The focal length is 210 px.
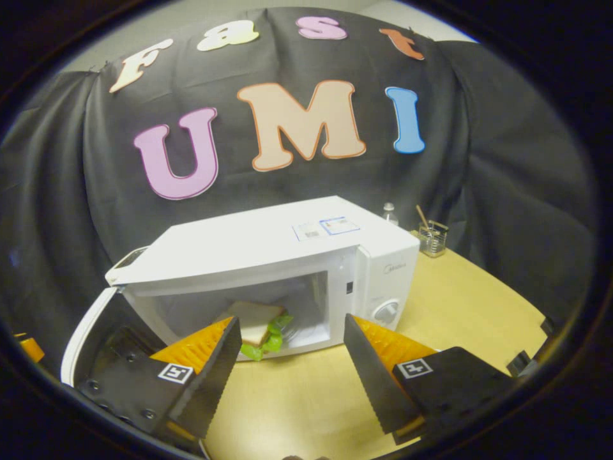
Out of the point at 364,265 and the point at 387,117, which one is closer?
the point at 364,265

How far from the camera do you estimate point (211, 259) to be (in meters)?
0.237

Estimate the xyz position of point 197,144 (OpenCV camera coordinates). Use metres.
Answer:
(-0.313, -0.289, 0.488)

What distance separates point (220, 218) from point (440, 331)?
22.52 inches

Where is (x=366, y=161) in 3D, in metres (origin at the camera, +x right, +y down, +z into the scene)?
(0.200, -0.254, 0.621)

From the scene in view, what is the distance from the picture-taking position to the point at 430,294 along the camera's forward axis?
43.8cm

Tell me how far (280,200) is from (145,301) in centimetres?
48.9

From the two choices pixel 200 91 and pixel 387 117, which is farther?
pixel 387 117

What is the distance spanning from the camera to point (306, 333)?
33.0 cm

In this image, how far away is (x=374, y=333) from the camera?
10.8 centimetres

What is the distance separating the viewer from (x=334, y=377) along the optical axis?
257mm

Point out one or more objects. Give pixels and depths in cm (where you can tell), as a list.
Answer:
- door (82, 337)
- clear holder (432, 237)
- small bottle (389, 213): 59.6 cm
- microwave (276, 268): 22.6 cm
- tabletop (455, 301): 38.4 cm
- sandwich (258, 326): 29.2 cm

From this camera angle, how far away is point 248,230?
0.333 meters

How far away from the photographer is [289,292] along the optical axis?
46.0 cm

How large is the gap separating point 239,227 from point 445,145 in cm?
85.6

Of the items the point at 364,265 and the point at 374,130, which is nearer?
the point at 364,265

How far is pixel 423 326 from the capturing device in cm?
34.1

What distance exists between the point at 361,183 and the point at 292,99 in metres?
0.375
